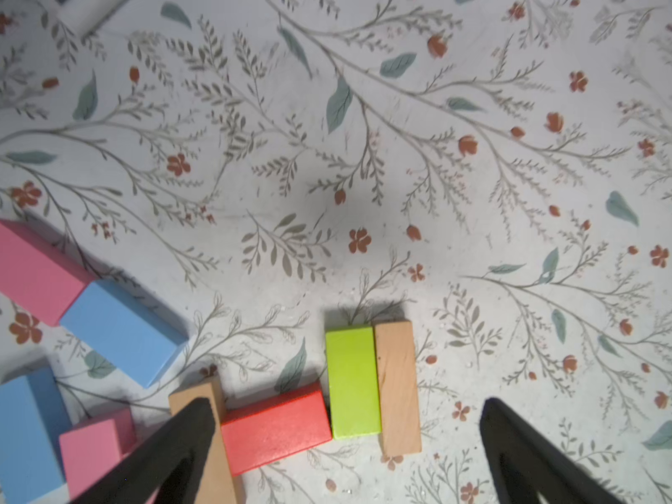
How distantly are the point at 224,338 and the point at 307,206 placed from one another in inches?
3.80

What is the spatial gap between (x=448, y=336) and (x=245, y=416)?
0.138 m

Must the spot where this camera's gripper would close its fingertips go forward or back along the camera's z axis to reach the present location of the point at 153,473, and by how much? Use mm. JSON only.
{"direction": "back", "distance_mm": 26}

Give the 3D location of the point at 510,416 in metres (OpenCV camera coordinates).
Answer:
(0.051, 0.045, 0.080)

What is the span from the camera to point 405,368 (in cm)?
17.6

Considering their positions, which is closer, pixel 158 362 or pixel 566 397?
pixel 158 362

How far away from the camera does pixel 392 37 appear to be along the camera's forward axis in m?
0.207

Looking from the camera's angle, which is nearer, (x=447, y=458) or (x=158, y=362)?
(x=158, y=362)

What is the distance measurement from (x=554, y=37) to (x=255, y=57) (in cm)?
23.1

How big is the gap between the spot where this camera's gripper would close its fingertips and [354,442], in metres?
0.112

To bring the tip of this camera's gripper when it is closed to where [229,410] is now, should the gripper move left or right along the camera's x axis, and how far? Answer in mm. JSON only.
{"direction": "left", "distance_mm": 70}

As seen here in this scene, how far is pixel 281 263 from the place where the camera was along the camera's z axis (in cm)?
18.9

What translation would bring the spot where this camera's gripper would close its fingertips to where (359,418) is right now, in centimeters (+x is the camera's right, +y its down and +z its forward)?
(1.1, 4.5, 7.7)

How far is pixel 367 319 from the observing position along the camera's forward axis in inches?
7.51

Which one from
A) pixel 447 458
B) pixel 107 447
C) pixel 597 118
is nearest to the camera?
pixel 107 447

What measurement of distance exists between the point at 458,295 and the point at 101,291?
22.2 centimetres

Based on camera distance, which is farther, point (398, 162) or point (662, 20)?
point (662, 20)

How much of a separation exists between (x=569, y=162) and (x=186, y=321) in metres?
0.294

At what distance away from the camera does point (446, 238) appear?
19.8 cm

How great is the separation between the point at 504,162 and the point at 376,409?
186 mm

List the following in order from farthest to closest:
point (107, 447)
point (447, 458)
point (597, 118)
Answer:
point (597, 118) → point (447, 458) → point (107, 447)

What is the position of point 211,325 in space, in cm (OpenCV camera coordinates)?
(-7.9, 4.4, 18.3)

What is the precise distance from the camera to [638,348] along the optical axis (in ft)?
0.665

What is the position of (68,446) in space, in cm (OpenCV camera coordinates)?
(-14.5, 9.9, 15.9)

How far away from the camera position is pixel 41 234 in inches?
7.07

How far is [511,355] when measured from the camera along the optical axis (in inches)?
7.70

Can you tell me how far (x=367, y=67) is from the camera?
20.3 centimetres
